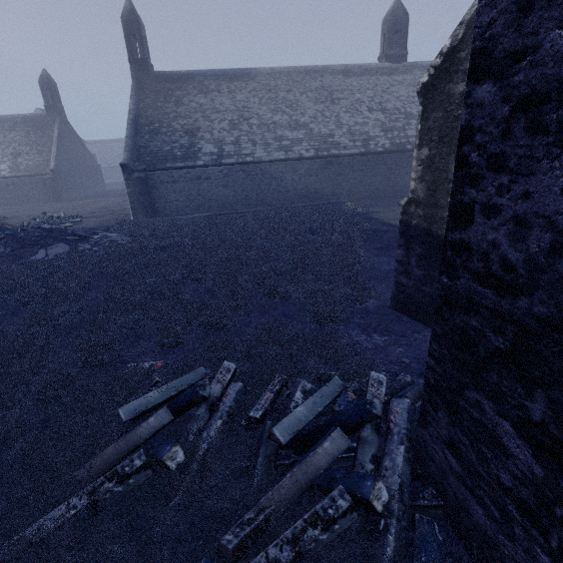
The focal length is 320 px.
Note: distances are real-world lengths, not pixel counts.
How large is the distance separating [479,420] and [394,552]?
3.77 ft

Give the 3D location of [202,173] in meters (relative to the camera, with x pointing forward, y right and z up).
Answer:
(19.65, -4.93, 6.70)

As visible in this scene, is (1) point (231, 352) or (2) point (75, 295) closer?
(1) point (231, 352)

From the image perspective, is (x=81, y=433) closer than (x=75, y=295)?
Yes

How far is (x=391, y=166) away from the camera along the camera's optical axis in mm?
21651

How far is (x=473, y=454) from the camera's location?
248 cm

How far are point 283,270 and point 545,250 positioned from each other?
7219 mm

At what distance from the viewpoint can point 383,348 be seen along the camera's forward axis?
218 inches

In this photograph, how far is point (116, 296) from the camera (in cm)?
745

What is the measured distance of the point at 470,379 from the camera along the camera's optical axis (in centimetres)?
242

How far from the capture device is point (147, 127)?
2030 cm

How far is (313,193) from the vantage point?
21350mm

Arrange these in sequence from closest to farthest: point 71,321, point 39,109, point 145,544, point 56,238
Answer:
point 145,544 → point 71,321 → point 56,238 → point 39,109

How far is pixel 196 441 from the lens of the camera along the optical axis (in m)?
3.30

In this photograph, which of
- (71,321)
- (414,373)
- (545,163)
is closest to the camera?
(545,163)

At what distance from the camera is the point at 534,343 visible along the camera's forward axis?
1873mm

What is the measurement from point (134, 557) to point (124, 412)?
153 centimetres

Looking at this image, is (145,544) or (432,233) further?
(432,233)

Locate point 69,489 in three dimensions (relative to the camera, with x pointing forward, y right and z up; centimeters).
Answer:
(299, -205, -201)

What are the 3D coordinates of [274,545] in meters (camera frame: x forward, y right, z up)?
(2.42, -0.06, -2.02)

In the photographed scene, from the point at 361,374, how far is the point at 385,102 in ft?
80.1

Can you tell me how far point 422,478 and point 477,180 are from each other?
2.89 m

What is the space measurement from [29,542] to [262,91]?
1003 inches
